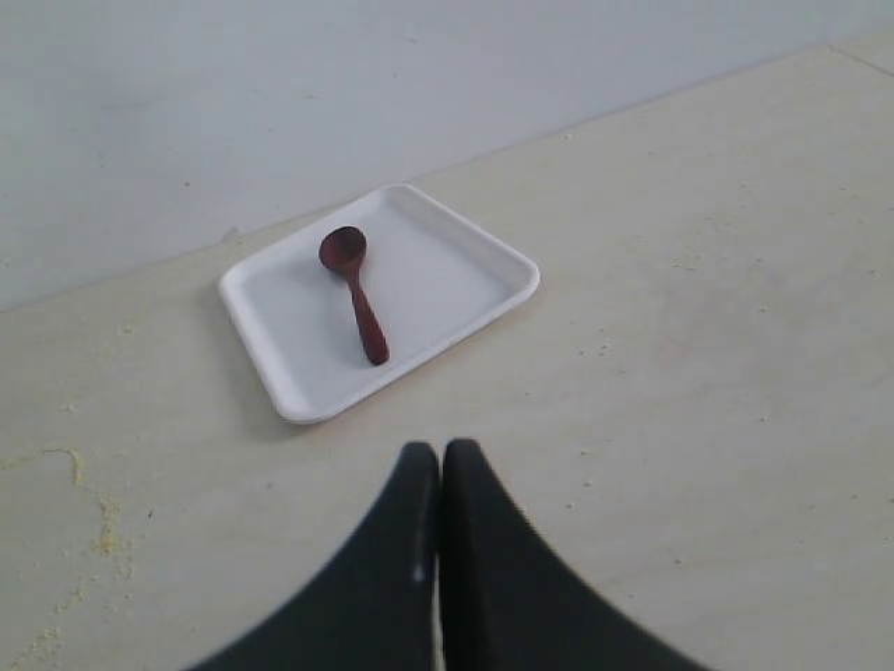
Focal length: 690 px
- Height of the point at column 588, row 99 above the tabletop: 23 millimeters
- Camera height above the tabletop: 270 millimeters
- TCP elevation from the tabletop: 179 millimeters
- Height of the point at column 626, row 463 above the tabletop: 0 millimeters
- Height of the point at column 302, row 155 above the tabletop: 60 millimeters
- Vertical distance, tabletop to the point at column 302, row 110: 100 millimeters
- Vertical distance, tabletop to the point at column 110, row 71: 182 millimeters
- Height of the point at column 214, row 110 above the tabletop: 125 millimeters
